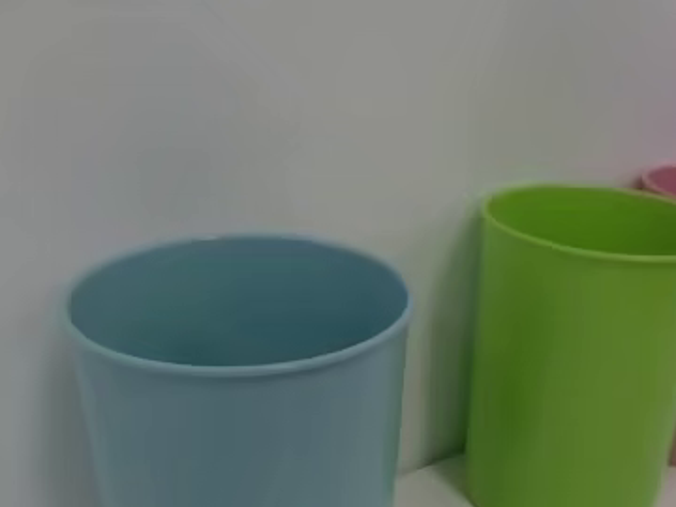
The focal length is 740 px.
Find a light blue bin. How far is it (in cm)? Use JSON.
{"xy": [246, 440], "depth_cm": 30.2}
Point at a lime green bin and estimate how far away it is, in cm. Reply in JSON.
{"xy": [588, 335], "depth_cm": 45.1}
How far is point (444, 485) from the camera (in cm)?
59.1
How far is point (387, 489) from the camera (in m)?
0.38
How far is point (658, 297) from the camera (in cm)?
44.0
